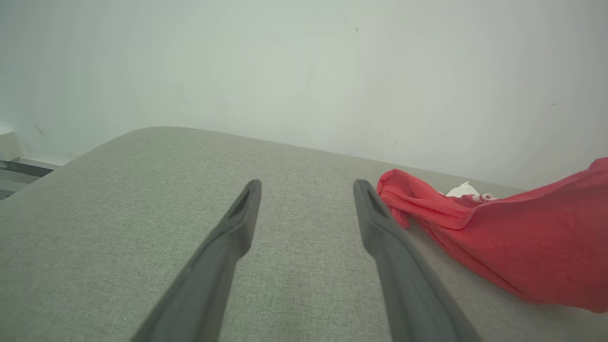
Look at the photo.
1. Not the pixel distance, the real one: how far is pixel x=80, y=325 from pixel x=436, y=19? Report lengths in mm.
Roughly 715 millimeters.
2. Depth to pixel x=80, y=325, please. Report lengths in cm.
Roughly 14.5 centimeters.
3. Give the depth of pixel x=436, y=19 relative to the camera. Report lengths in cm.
Roughly 49.6 centimeters.
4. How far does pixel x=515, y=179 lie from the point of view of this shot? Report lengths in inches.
Roughly 26.1 inches.
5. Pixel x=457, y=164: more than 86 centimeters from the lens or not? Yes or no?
No.
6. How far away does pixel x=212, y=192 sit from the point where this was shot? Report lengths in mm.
Roughly 279 millimeters.
